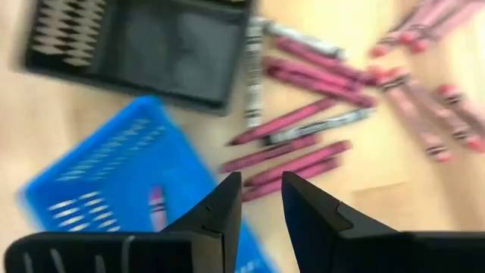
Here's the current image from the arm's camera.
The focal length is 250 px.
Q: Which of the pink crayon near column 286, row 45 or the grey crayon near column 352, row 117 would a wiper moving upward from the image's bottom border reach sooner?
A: The grey crayon
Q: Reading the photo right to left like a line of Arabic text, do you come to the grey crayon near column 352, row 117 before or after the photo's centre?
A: Before
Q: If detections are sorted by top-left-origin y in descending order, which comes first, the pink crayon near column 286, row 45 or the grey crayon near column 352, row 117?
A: The grey crayon
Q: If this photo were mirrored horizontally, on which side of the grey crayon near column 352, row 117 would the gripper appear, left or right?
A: Right
